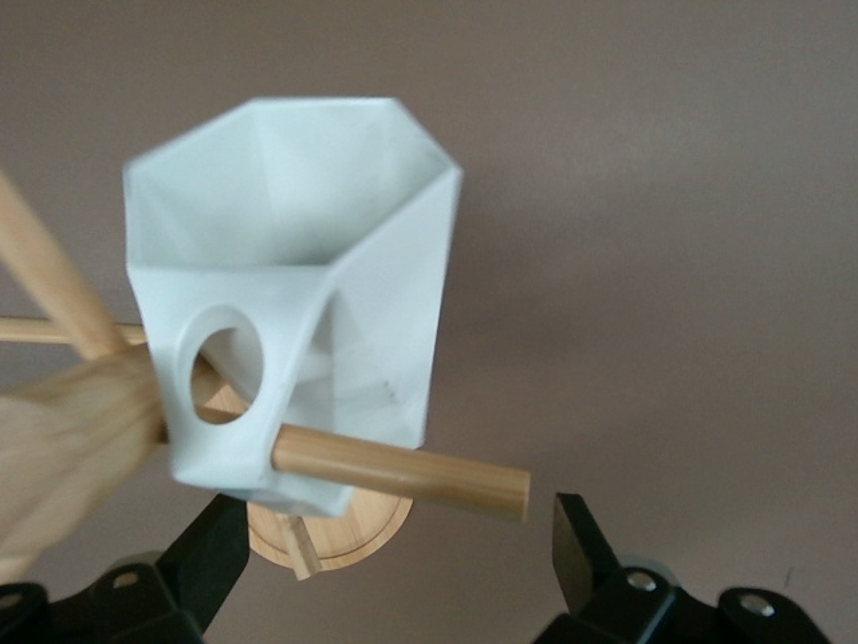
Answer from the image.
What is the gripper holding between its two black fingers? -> Nothing
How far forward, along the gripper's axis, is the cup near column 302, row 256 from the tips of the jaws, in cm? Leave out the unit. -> 4.0
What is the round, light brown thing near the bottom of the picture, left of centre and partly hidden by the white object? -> The base of a wooden stand
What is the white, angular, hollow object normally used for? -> Holding drinks
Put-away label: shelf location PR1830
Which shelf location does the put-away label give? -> The label gives shelf location PR1830.
